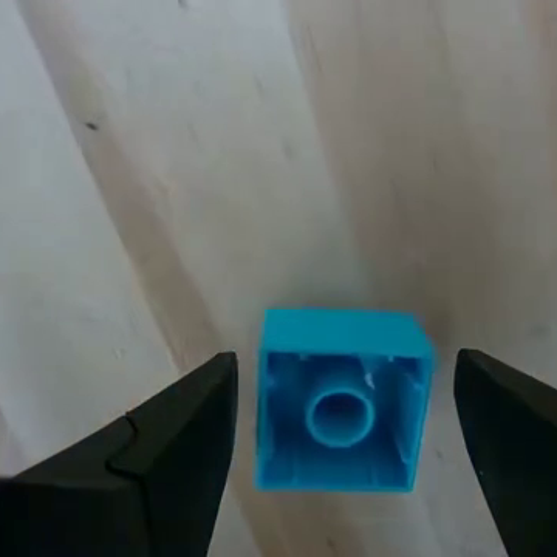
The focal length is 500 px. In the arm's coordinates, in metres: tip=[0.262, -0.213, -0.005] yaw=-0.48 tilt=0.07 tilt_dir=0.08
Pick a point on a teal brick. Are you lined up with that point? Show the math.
Teal brick: pixel (342, 398)
Spot straight below the gripper: (352, 371)
Error right in the picture ≈ -0.004 m
Error up in the picture ≈ 0.001 m
Picture right, in the arm's axes = (cos(yaw), sin(yaw)) = (cos(-0.48), sin(-0.48)) = (0.887, -0.462)
Picture up, in the arm's axes = (-sin(yaw), cos(yaw)) = (0.462, 0.887)
Move = error right * picture right + error up * picture up = -0.004 * (0.887, -0.462) + 0.001 * (0.462, 0.887) = (-0.003, 0.003) m
Target = tip + move = (0.262, -0.213) + (-0.003, 0.003) = (0.259, -0.210) m
Length of the move = sqrt((-0.003)^2 + 0.003^2) = 0.004 m
Lined up (within 0.02 m)? 0.004 < 0.02, so yes
